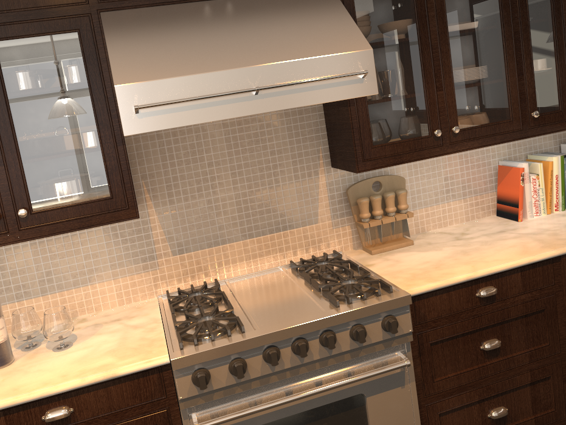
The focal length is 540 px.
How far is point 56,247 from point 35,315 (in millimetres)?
320

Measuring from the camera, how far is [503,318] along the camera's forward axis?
2.29 meters

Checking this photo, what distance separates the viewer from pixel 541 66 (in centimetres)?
252

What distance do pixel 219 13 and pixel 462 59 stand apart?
1.13 meters

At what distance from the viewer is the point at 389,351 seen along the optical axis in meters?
2.14

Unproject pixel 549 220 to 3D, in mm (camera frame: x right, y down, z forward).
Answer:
(1322, 35, 2699)

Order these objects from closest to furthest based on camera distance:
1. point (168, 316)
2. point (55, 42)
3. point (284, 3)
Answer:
point (55, 42) → point (284, 3) → point (168, 316)

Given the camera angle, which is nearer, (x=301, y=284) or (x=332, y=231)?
(x=301, y=284)

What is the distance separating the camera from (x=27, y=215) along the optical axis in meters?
1.97

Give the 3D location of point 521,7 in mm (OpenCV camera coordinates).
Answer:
(1098, -941, 2423)

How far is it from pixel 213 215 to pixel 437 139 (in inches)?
42.4

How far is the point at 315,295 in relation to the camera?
221 centimetres

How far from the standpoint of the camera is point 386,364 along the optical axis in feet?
7.04

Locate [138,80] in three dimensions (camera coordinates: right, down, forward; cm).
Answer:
(-48, -43, 173)

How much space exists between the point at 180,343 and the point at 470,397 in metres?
1.24

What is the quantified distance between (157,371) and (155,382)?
0.04m

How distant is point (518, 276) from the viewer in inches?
89.9

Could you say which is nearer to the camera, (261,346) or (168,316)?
(261,346)

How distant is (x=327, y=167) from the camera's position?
8.54ft

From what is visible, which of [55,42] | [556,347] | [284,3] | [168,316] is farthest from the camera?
[556,347]

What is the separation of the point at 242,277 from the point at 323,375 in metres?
0.66

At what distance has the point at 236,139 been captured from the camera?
2.45 m

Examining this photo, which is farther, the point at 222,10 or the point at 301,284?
the point at 301,284
